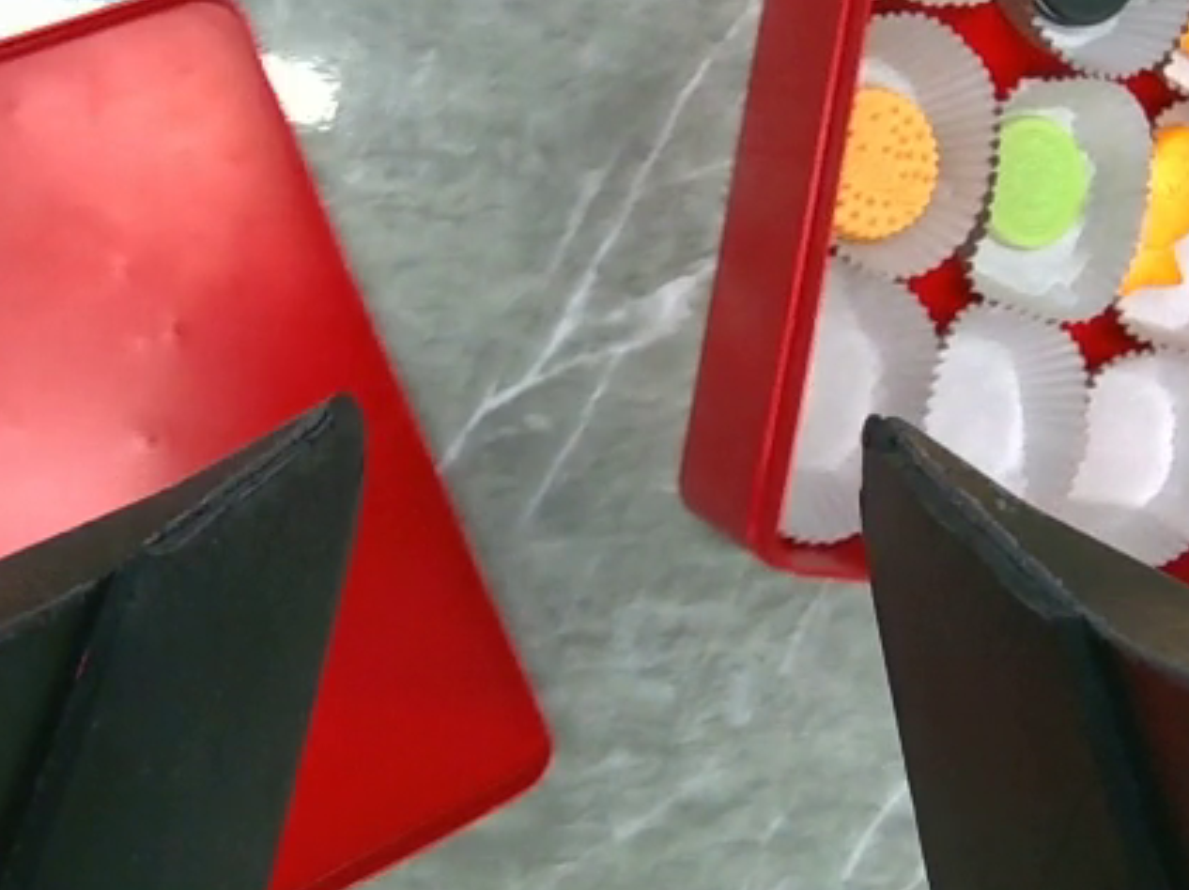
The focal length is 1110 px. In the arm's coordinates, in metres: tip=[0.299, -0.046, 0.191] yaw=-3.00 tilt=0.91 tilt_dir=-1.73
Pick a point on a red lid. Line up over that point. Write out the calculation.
Red lid: at (52, 280)
Where the gripper would land: (414, 345)
Offset right in the picture ~ -0.093 m
Offset up in the picture ~ 0.017 m
Picture right, in the arm's axes = (cos(yaw), sin(yaw)) = (cos(-3.00), sin(-3.00)) = (-0.990, -0.141)
Picture up, in the arm's axes = (-sin(yaw), cos(yaw)) = (0.141, -0.990)
Move = offset right * picture right + offset up * picture up = -0.093 * (-0.990, -0.141) + 0.017 * (0.141, -0.990) = (0.094, -0.004) m
Goal = tip + move = (0.299, -0.046) + (0.094, -0.004) = (0.393, -0.050) m
Length of the move = sqrt(0.094**2 + (-0.004)**2) = 0.094 m
Lined up already (within 0.02 m)? 0.094 >= 0.02, so no
